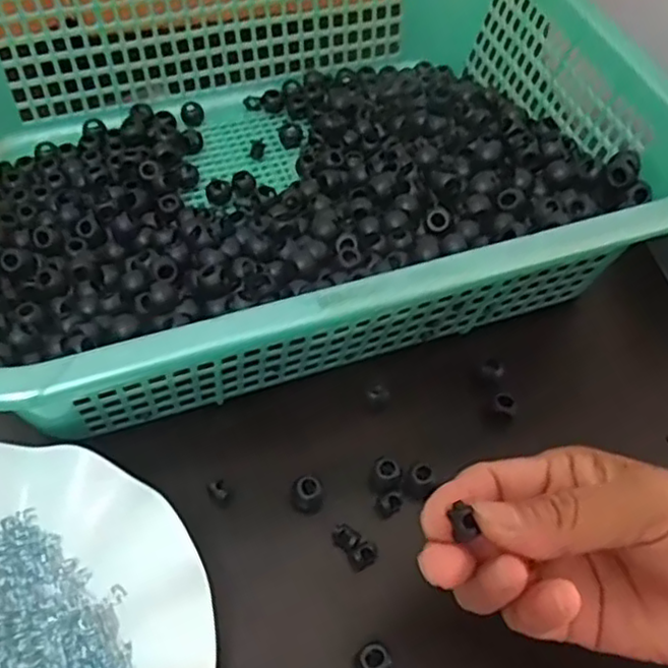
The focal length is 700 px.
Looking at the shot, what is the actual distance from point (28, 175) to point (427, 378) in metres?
0.271

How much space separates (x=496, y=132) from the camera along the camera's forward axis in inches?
16.94

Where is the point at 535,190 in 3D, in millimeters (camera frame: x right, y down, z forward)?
(110, -77, 394)

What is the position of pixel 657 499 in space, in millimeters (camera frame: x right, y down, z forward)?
(103, 53, 220)

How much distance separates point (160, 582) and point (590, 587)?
0.175 meters

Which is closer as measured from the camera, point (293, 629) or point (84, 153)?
point (293, 629)

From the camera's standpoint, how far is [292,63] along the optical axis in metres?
0.504

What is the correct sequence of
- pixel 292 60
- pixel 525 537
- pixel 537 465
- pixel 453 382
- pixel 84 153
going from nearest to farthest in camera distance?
1. pixel 525 537
2. pixel 537 465
3. pixel 453 382
4. pixel 84 153
5. pixel 292 60

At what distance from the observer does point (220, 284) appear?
34.5cm

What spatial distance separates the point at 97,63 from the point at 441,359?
28.8 centimetres

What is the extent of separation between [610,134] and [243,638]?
1.079ft

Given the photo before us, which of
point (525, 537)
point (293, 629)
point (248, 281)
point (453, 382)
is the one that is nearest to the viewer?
point (525, 537)

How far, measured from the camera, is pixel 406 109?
47.8 cm

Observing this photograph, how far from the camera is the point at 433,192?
39.9 cm

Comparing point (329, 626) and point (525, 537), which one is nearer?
point (525, 537)

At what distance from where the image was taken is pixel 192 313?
13.08 inches

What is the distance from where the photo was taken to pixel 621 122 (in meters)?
0.395

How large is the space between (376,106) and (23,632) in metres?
0.374

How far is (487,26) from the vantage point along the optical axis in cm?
48.3

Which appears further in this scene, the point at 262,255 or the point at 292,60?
the point at 292,60

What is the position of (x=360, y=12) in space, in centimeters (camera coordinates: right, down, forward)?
(1.8, -21.8, 50.0)

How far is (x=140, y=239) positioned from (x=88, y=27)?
0.155 meters

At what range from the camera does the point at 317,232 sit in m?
0.376
